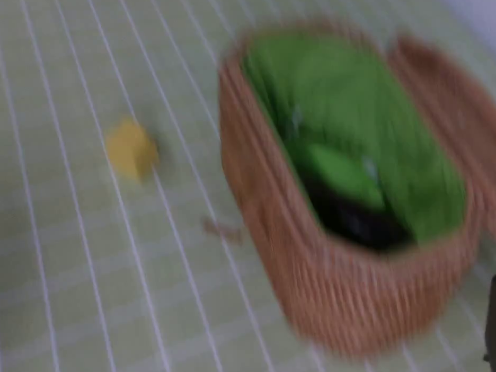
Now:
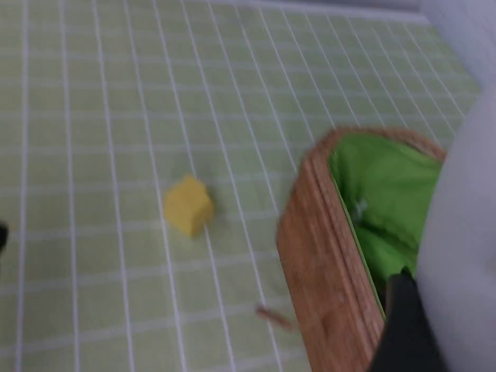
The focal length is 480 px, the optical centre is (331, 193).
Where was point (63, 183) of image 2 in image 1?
[11, 150]
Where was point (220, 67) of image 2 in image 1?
[152, 22]
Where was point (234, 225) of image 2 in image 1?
[182, 162]
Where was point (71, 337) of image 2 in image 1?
[36, 279]
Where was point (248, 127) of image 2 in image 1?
[187, 73]
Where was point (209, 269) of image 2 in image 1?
[162, 204]
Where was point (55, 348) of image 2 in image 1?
[23, 290]
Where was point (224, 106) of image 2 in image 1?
[161, 57]
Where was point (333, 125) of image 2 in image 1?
hidden
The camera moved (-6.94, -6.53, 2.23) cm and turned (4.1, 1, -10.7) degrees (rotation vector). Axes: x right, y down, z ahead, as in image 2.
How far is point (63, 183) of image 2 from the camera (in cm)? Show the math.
Same point in image 1: (11, 150)
Lens distortion: small
With the camera's turn undone = (11, 150) rotated by (-4.1, -1, 10.7) degrees = (12, 124)
Shift in y = 124 - 183 = -59 px
Pixels from centre = 124 - 193 = -69 px
Depth = (focal length * move down - pixels from centre * move ahead) / shift = (480 * (-6.53) - (-69) * 2.23) / (-59) = (-3134.4 - (-153.87)) / (-59) = -2980.53 / (-59) = 50.5 cm
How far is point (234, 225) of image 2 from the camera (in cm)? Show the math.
Same point in image 1: (182, 162)
Lens distortion: small
With the camera's turn undone = (182, 162) rotated by (-4.1, -1, 10.7) degrees = (179, 168)
Shift in y = 168 - 225 = -57 px
Pixels from centre = 168 - 193 = -25 px
Depth = (focal length * move down - pixels from centre * move ahead) / shift = (480 * (-6.53) - (-25) * 2.23) / (-57) = (-3134.4 - (-55.75)) / (-57) = -3078.65 / (-57) = 54.0 cm
